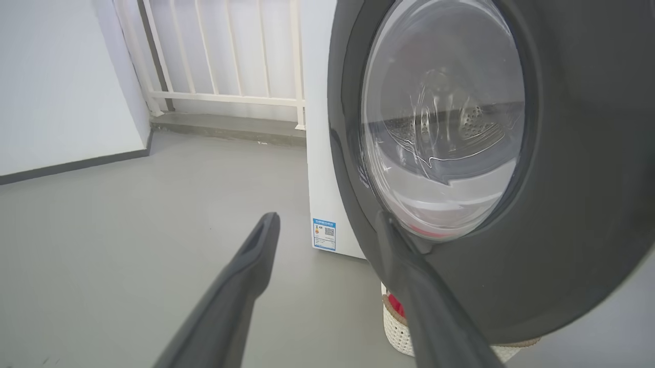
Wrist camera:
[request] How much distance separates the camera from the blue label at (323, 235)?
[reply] 719 millimeters
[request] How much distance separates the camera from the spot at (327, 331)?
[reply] 559 millimeters
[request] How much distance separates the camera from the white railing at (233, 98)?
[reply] 1474 millimeters
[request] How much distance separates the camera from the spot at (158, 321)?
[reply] 576 millimeters
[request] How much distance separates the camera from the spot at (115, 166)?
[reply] 1300 millimeters
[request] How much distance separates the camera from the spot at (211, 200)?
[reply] 1008 millimeters
